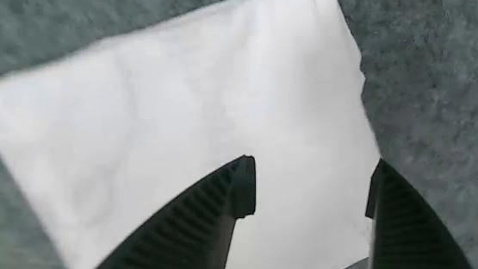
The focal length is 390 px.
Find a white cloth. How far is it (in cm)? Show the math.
Position in the image: (112, 127)
Endpoints: (40, 220), (365, 115)
Span in the image = √((365 - 40)² + (220 - 115)²) = 342 px
Actual span ≈ 17.4 cm
Depth = focal length × actual span / span in the image = 390 × 17.4 / 342 = 19.8 cm
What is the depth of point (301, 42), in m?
0.203
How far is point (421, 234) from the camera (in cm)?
9.6
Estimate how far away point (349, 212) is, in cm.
21.9
